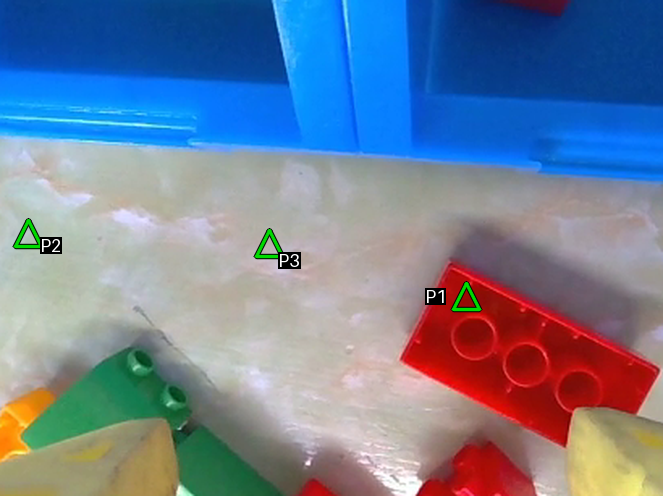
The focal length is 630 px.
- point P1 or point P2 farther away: point P2
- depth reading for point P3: 20.8 cm
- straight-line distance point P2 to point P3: 8.6 cm
